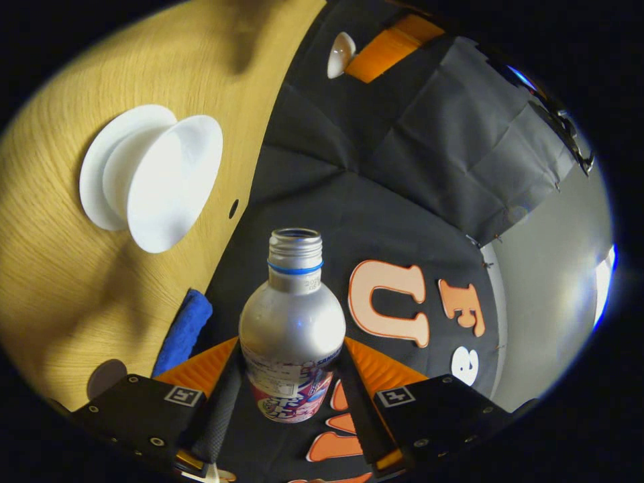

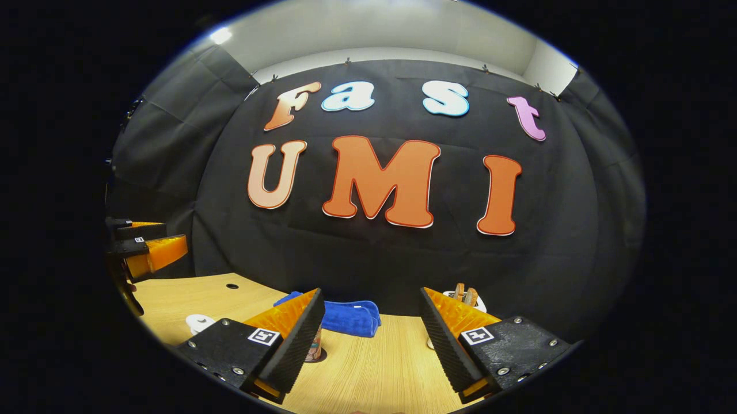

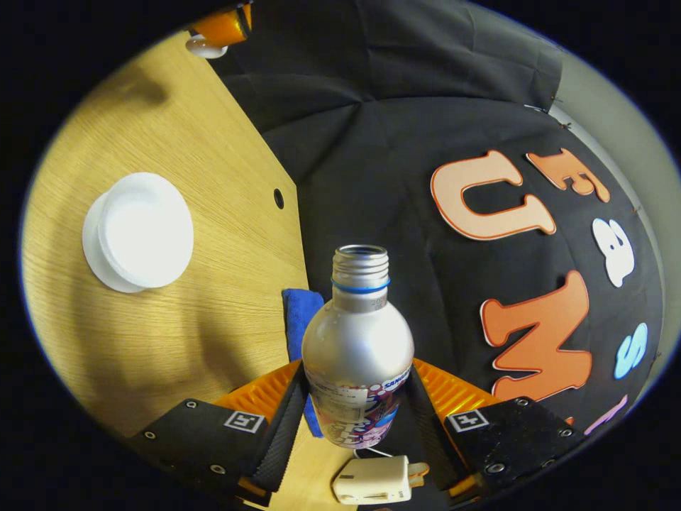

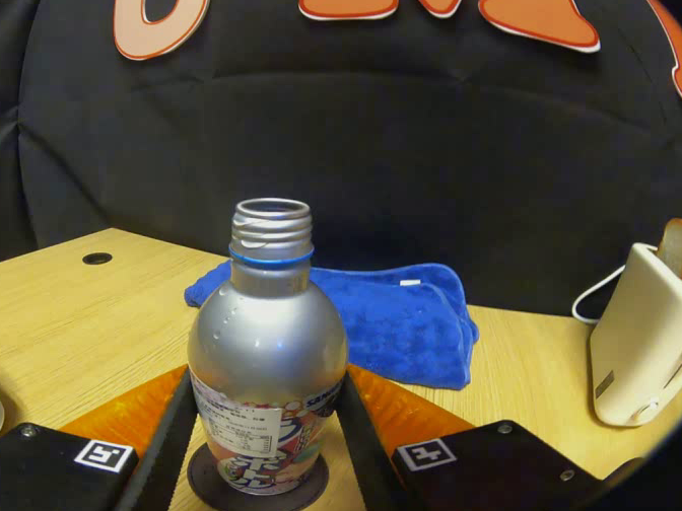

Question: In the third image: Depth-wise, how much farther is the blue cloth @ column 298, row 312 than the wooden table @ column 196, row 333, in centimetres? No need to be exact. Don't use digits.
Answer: Eighteen centimetres

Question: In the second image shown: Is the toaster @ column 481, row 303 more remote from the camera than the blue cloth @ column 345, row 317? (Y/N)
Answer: N

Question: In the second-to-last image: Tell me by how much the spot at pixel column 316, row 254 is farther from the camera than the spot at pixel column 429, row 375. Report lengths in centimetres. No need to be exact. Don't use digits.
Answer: Forty-eight centimetres

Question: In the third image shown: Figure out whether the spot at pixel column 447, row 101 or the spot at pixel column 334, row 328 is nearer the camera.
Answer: The spot at pixel column 334, row 328

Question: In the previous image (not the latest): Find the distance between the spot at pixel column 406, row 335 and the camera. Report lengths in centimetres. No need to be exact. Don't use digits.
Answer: Ten centimetres

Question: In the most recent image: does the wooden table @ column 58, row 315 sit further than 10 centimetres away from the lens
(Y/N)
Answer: Y

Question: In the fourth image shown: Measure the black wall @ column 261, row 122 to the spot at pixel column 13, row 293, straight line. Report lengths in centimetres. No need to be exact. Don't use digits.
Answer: Forty-five centimetres

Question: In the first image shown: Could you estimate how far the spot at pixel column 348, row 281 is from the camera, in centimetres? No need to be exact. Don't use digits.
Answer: Fifty-nine centimetres

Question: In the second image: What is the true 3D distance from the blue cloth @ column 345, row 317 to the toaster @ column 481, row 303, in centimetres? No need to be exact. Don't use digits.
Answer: Forty centimetres

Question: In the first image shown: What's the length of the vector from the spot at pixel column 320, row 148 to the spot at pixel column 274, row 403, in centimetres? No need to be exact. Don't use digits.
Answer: Eighty-one centimetres

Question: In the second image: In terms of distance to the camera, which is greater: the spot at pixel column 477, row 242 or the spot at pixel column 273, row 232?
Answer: The spot at pixel column 273, row 232

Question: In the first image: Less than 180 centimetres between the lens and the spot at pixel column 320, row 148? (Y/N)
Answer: Y

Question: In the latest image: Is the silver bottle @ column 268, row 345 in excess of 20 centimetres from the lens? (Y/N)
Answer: N

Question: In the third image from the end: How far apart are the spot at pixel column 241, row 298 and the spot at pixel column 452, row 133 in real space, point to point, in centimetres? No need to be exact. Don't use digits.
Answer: Ninety-seven centimetres

